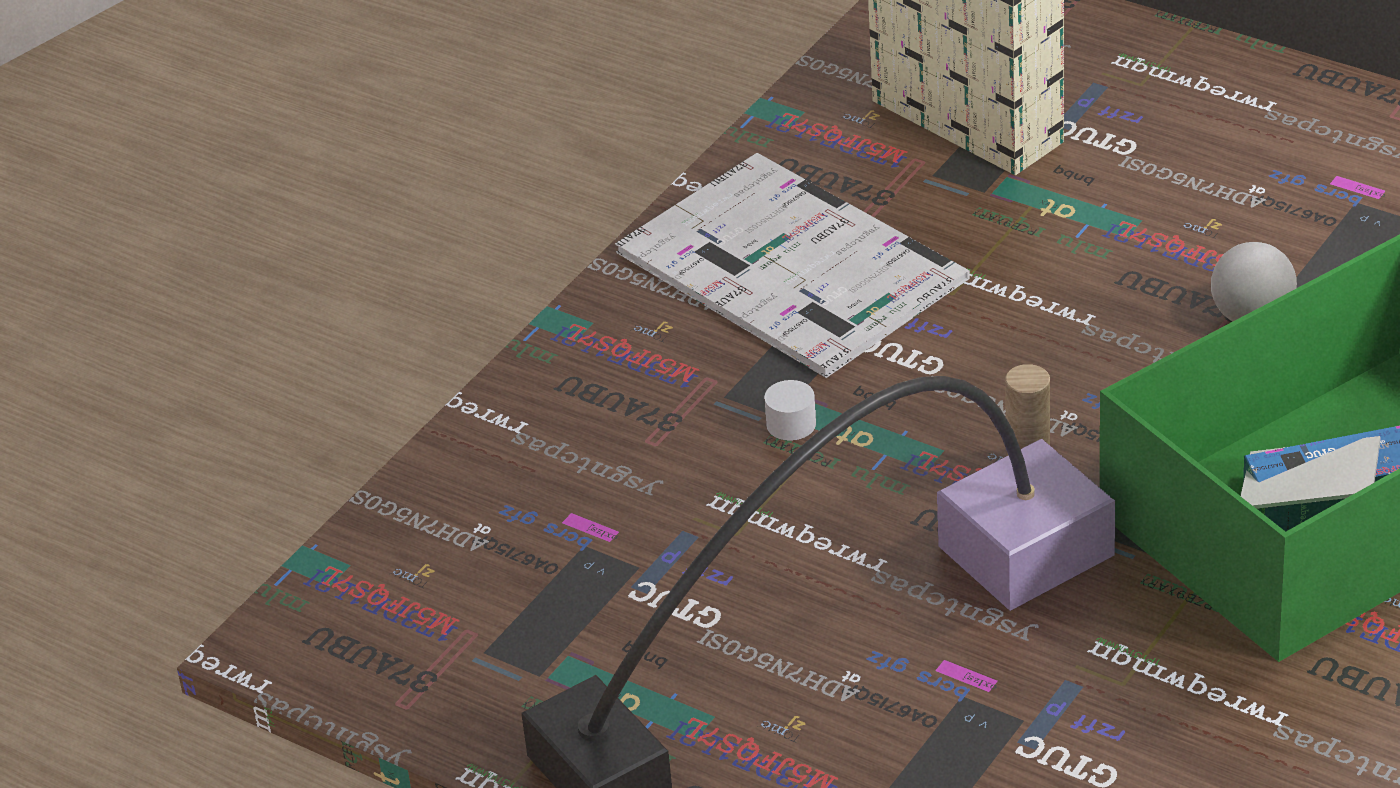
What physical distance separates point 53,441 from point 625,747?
190.4 centimetres

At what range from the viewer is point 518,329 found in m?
4.326

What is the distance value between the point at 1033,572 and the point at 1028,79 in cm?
52.8

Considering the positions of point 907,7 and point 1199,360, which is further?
point 907,7

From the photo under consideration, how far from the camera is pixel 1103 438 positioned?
263.1cm

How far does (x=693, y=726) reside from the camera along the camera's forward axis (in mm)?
2544

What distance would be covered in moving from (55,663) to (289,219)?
802 mm

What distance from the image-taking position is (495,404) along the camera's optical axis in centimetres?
282.7

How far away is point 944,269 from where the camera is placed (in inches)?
114.30

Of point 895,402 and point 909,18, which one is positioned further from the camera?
point 909,18

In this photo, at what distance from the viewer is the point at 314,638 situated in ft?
8.654

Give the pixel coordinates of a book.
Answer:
[792,263]

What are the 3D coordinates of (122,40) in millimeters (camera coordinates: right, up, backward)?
(-778, 477, -4854)

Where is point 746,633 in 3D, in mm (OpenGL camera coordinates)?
(34, -174, -2612)

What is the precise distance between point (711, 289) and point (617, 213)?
1.595 metres

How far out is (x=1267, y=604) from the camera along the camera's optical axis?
2.533 metres

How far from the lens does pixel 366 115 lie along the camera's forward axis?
468.4cm

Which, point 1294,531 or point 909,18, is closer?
point 1294,531

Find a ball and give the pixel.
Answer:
(1250, 278)
